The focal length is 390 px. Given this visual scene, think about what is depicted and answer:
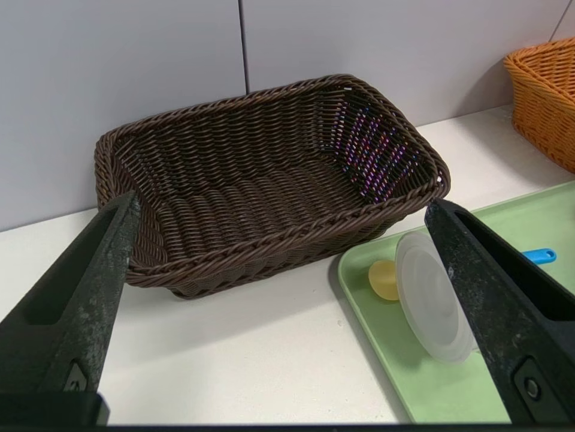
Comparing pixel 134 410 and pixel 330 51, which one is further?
pixel 330 51

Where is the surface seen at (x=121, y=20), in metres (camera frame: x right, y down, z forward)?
(-0.145, -0.170, 0.324)

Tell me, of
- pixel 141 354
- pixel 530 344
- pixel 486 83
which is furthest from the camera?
pixel 486 83

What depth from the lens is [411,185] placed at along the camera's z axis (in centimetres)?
37.3

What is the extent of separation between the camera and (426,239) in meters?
0.299

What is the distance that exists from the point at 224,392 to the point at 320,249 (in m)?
0.153

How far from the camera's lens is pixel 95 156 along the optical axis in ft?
1.169

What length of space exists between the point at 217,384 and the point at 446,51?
44.9 centimetres

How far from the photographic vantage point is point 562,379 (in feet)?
0.241

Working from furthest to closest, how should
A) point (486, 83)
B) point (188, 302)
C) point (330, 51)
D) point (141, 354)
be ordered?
point (486, 83) → point (330, 51) → point (188, 302) → point (141, 354)

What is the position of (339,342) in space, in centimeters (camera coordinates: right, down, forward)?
(4.6, 11.2, 34.8)

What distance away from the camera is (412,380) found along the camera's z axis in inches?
12.77

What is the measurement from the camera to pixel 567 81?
556mm

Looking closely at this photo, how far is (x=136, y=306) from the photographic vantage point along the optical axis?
370 mm

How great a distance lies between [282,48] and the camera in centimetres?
40.0

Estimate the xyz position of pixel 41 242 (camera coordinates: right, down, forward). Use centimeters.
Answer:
(-28.6, 3.1, 42.2)

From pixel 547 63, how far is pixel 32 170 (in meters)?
0.643

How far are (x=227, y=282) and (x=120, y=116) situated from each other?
204mm

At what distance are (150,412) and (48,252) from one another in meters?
0.226

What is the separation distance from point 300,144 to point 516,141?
0.292 metres

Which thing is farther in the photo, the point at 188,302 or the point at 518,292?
the point at 188,302

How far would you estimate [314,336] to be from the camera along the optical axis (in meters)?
0.351

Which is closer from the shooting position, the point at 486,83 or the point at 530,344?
the point at 530,344
